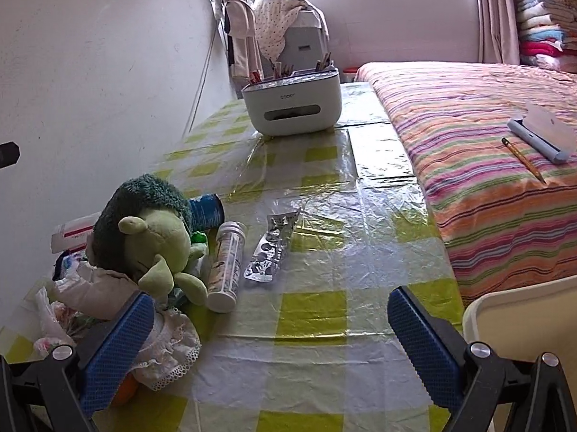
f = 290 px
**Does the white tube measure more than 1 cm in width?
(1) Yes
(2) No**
1

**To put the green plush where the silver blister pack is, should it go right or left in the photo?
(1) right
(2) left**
1

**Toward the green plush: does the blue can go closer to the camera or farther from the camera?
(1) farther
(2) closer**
2

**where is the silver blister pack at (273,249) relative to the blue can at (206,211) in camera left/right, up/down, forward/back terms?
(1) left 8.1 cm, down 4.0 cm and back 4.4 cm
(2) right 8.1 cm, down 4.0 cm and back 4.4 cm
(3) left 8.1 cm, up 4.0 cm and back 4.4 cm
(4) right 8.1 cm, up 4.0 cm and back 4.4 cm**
2

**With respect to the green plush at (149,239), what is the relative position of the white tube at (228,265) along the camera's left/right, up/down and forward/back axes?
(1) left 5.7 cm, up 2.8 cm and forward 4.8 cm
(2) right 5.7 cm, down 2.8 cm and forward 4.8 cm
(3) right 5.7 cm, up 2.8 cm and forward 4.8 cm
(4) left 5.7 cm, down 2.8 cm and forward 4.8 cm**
2

